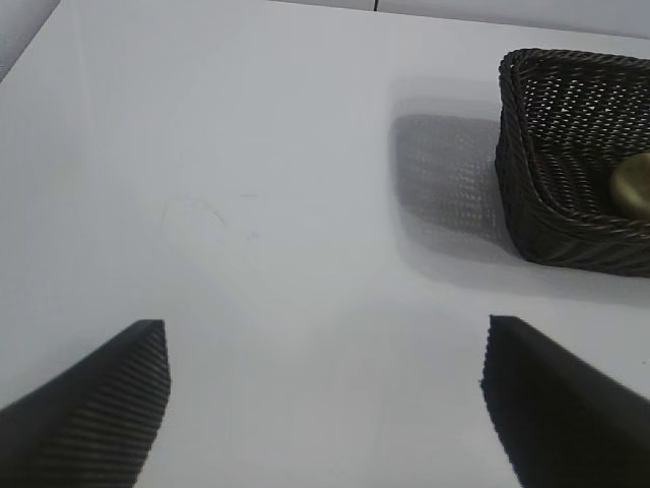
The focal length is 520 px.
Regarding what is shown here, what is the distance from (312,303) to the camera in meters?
0.400

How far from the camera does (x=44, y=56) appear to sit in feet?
1.819

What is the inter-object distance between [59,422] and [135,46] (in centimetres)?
58.2

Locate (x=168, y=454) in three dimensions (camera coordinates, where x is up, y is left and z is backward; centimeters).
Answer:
(-13.7, 10.0, -32.4)

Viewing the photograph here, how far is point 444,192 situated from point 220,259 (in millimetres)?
213

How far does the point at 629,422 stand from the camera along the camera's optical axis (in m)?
0.077

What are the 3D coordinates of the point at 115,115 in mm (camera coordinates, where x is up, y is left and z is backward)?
(112, 208, -509)

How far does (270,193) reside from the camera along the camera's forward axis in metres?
0.466

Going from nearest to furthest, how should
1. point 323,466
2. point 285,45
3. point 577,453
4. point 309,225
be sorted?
point 577,453, point 323,466, point 309,225, point 285,45

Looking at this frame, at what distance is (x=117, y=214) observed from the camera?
435mm

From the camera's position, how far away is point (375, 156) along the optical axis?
50.9 cm

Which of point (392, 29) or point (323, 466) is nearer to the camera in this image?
point (323, 466)

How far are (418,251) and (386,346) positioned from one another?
9.4 cm

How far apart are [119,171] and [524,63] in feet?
1.197

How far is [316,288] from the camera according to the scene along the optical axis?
1.341 ft

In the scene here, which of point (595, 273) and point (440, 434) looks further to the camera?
point (595, 273)

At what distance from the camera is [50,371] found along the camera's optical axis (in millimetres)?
348

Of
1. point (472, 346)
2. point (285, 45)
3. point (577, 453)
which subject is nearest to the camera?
point (577, 453)

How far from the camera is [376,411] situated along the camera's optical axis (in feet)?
1.158

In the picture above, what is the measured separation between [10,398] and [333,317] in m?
0.217

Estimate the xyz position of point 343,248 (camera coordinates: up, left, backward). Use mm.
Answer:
(-14, -10, -436)

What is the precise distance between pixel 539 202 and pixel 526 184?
2.0cm

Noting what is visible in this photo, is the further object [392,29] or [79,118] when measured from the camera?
[392,29]
